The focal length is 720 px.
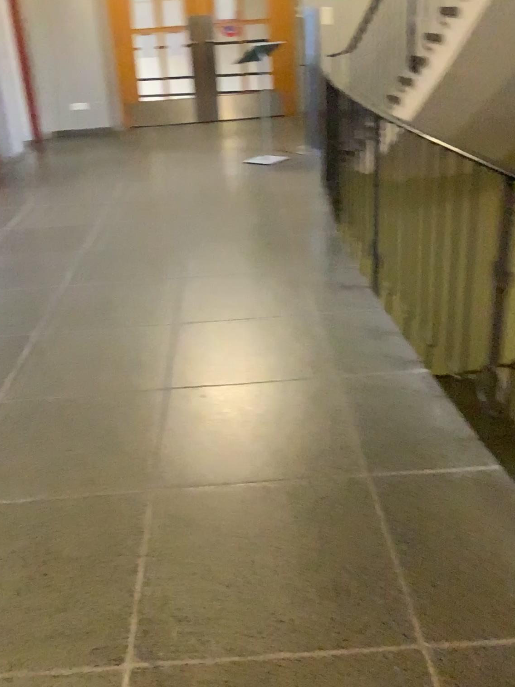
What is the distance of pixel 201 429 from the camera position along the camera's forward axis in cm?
262

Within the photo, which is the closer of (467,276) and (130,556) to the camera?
(130,556)

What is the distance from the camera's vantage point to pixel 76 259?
449 centimetres

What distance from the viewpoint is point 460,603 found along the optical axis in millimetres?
1818

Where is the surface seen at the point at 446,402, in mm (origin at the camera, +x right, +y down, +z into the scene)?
(694, 216, 2685)

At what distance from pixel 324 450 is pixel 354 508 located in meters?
0.32

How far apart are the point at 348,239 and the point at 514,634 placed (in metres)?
2.88

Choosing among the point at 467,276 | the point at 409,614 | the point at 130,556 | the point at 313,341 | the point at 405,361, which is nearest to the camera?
the point at 409,614

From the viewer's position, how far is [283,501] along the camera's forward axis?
7.30ft

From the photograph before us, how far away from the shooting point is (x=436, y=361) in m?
2.53

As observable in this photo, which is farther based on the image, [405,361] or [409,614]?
[405,361]

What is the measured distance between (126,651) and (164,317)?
2.04 meters

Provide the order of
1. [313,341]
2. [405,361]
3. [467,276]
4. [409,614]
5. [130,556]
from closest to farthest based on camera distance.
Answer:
[409,614] → [130,556] → [467,276] → [405,361] → [313,341]

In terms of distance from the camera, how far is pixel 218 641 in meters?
1.76

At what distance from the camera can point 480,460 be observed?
2342mm

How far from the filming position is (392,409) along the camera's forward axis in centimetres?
265

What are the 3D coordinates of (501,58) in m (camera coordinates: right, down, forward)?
(1.51, -1.76, 4.45)

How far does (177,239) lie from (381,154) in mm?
1898

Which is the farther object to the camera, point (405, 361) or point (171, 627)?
point (405, 361)

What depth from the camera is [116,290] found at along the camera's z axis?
3.96 metres

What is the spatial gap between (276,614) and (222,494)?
0.52 meters

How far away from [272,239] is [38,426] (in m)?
2.32

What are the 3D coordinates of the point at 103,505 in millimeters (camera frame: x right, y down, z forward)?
(-483, 503, 2261)
